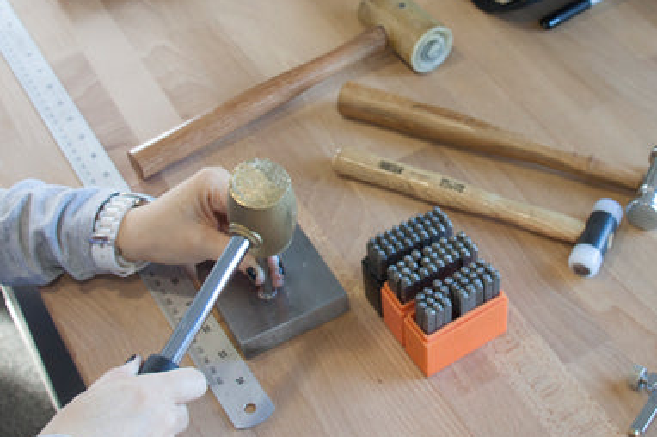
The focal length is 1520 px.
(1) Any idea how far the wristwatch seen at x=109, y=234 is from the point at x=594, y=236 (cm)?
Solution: roughly 37.1 centimetres
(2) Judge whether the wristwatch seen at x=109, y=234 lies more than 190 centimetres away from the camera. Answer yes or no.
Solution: no
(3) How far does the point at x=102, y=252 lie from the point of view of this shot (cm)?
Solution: roughly 115.5 centimetres
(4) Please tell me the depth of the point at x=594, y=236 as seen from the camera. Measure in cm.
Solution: roughly 116.7 centimetres
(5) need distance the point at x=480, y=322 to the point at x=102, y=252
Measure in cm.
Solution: roughly 29.4 centimetres
